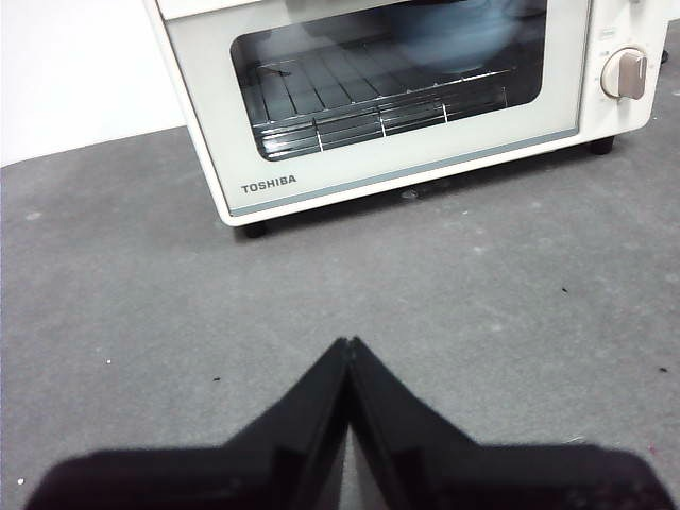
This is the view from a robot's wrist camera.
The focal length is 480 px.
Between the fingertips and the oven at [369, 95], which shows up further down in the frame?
the fingertips

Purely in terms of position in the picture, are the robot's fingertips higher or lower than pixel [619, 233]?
lower

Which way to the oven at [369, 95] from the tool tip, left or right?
right

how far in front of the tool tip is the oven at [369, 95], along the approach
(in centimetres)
about 25.9 cm

